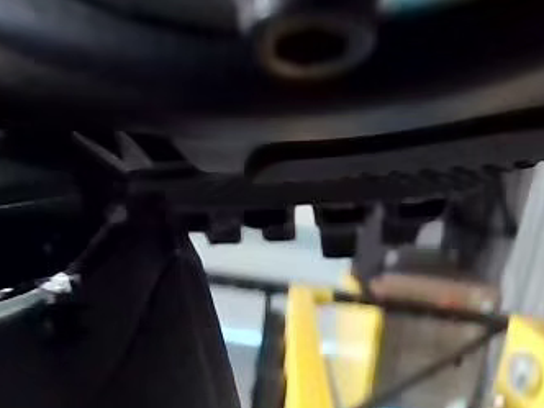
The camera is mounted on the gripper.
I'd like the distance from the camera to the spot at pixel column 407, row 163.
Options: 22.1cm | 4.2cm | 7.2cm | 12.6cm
7.2cm
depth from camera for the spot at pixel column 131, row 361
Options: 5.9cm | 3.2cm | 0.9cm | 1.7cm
5.9cm
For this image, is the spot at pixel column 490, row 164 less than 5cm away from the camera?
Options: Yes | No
No
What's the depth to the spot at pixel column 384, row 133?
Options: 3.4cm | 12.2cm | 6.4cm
6.4cm
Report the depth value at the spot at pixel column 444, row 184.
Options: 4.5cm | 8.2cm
8.2cm
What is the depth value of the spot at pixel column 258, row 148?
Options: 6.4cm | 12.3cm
6.4cm
